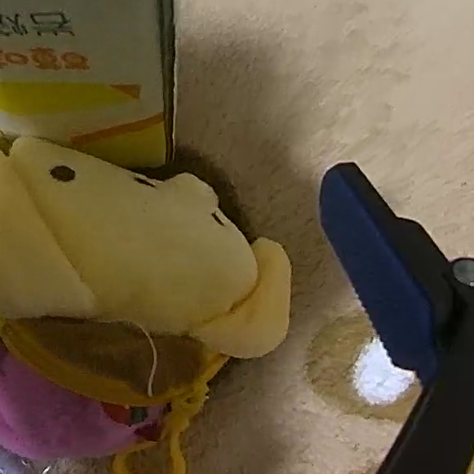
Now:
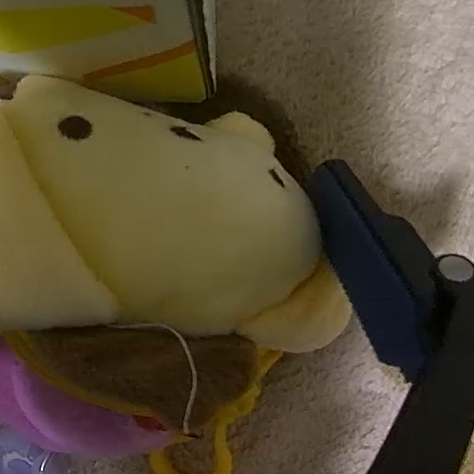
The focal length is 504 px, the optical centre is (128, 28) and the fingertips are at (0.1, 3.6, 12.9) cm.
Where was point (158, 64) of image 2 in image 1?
[133, 131]
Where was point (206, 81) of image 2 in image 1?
[168, 147]
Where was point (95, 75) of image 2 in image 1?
[81, 138]
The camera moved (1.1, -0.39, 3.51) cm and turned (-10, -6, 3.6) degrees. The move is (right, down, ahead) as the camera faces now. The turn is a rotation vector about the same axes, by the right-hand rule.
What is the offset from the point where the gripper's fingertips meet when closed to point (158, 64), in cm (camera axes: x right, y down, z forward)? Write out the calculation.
Same point in image 1: (133, 131)
Lens distortion: small
Corrected for the turn = (133, 131) rotated by (10, 6, -3.6) degrees = (189, 40)
Parallax in x = 189 - 158 = 31 px
Pixels from centre = 189 - 128 = 61 px
Depth = (focal length * move right - pixels from centre * move ahead) / parallax = (504 * 1.1 - 61 * 3.51) / 31 = (554.4 - 214.11) / 31 = 340.29 / 31 = 11.0 cm
Right of the camera = (x - centre x) * depth / focal length = (158 - 128) * 11.0 / 504 = 0.7 cm
Down from the camera = (y - centre y) * depth / focal length = (64 - 28) * 11.0 / 504 = 0.8 cm
From the fingertips = (right, down, depth) - fingertips = (0.7, 0.8, 11.0) - (0.1, 3.6, 12.9) = (0.6, -2.8, -1.9) cm
Between the fingers? no
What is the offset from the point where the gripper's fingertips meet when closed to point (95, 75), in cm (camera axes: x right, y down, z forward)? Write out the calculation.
Same point in image 1: (81, 138)
Lens distortion: small
Corrected for the turn = (81, 138) rotated by (10, 6, -3.6) degrees = (139, 49)
Parallax in x = 139 - 95 = 44 px
Pixels from centre = 139 - 128 = 11 px
Depth = (focal length * move right - pixels from centre * move ahead) / parallax = (504 * 1.1 - 11 * 3.51) / 44 = (554.4 - 38.61) / 44 = 515.79 / 44 = 11.7 cm
Right of the camera = (x - centre x) * depth / focal length = (95 - 128) * 11.7 / 504 = -0.8 cm
Down from the camera = (y - centre y) * depth / focal length = (75 - 28) * 11.7 / 504 = 1.1 cm
From the fingertips = (right, down, depth) - fingertips = (-0.8, 1.1, 11.7) - (0.1, 3.6, 12.9) = (-0.9, -2.5, -1.2) cm
Between the fingers? no
